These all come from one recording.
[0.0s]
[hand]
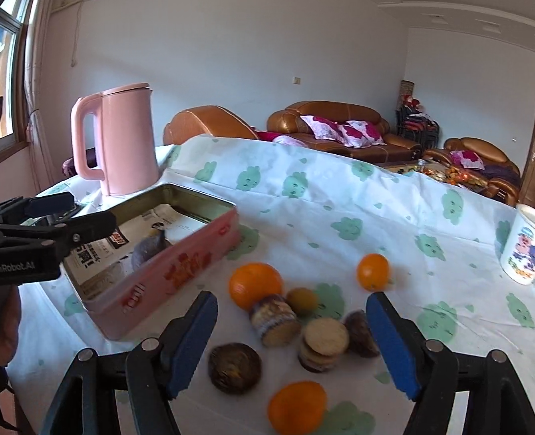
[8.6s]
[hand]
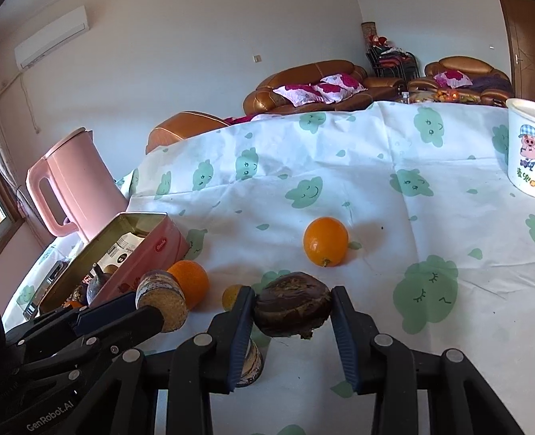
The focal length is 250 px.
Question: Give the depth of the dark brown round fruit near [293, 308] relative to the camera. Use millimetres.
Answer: 99mm

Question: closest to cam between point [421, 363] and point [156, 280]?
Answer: point [421, 363]

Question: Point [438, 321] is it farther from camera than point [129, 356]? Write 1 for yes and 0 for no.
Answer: 1

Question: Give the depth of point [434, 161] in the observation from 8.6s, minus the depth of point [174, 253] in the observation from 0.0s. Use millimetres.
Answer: 45mm

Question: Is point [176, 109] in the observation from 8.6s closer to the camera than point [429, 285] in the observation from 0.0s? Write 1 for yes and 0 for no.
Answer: 0

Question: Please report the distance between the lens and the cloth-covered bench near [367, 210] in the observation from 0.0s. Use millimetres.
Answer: 376mm

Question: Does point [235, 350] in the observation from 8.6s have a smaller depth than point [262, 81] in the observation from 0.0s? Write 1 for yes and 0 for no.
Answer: 1

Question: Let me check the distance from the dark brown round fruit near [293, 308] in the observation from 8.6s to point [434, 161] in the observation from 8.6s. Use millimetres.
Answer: 281mm

